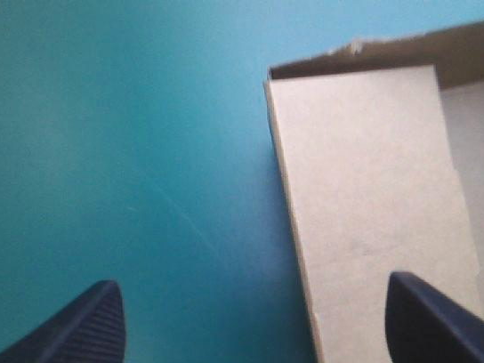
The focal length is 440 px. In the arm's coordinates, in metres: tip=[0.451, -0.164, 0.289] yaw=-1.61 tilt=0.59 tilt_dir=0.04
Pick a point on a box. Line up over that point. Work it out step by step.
Box: at (406, 137)
Going straight down, the gripper lands at: (268, 297)
Offset right in the picture ~ 0.076 m
Offset up in the picture ~ 0.080 m
Picture right, in the arm's axes = (cos(yaw), sin(yaw)) = (cos(-1.61), sin(-1.61)) = (-0.039, -0.999)
Picture up, in the arm's axes = (-sin(yaw), cos(yaw)) = (0.999, -0.039)
Move = offset right * picture right + offset up * picture up = 0.076 * (-0.039, -0.999) + 0.080 * (0.999, -0.039) = (0.077, -0.079) m
Target = tip + move = (0.451, -0.164) + (0.077, -0.079) = (0.528, -0.243) m
Length of the move = sqrt(0.077**2 + (-0.079)**2) = 0.110 m
Already lined up (within 0.02 m)? 0.110 >= 0.02, so no
